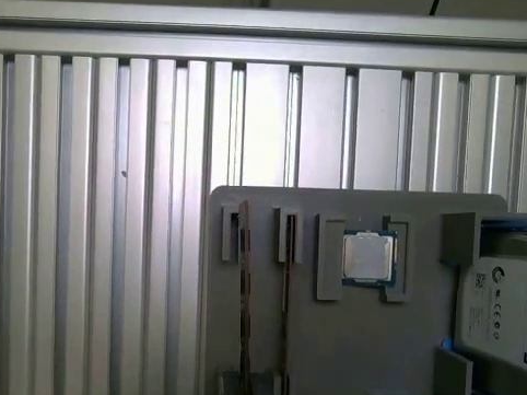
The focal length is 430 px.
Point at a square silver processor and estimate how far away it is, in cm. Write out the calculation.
Position in the image: (369, 252)
Edge pixels: (344, 255), (393, 257)
Span in pixels = sqrt((393 - 344)**2 + (257 - 255)**2) = 49 px
Actual span ~ 3.2 cm
Distance = focal length * actual span / span in pixels = 430 * 3.2 / 49 = 28.1 cm
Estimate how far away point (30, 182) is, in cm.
29.9
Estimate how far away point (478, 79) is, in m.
0.30
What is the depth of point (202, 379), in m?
0.30
